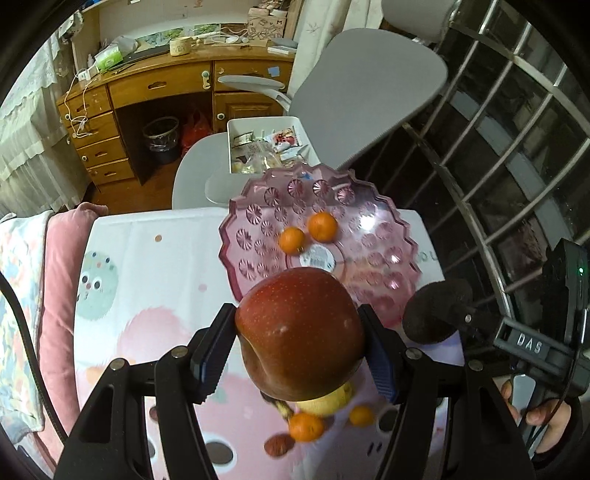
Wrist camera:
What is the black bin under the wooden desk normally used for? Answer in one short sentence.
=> It is used for holding rubbish.
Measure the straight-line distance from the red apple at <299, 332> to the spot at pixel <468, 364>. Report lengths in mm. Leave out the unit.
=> 72
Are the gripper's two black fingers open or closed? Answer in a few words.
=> Open, with the fingers apart.
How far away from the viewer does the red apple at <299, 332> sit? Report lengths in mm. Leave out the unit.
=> 83
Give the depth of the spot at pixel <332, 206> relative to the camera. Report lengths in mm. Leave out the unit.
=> 374
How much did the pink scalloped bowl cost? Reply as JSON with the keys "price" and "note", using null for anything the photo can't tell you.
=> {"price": null, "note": "The photo can't show what the bowl cost."}
